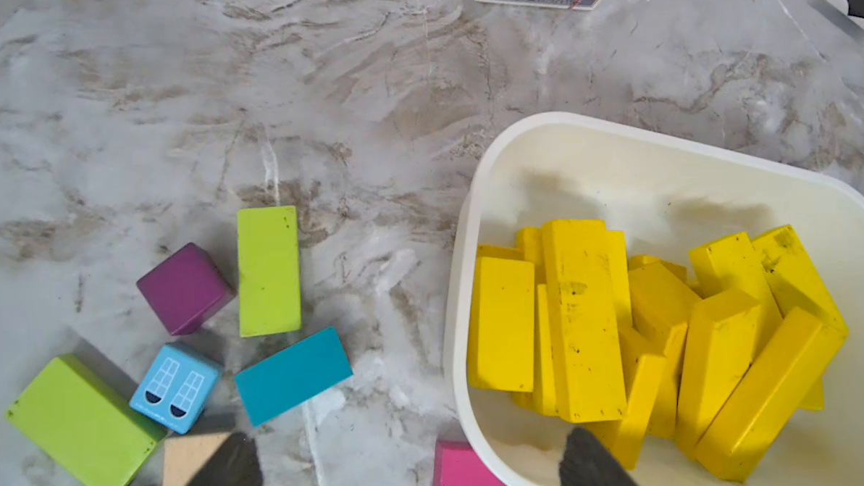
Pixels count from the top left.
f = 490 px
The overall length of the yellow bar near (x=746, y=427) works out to 9 centimeters.
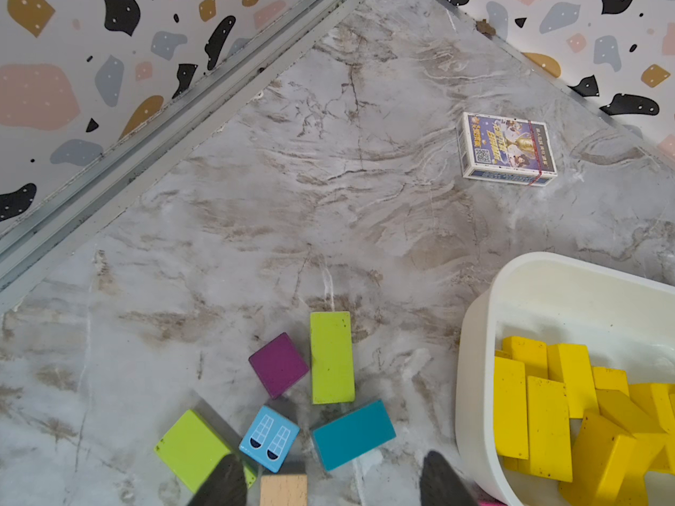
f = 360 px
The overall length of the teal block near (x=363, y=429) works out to 5 centimeters.
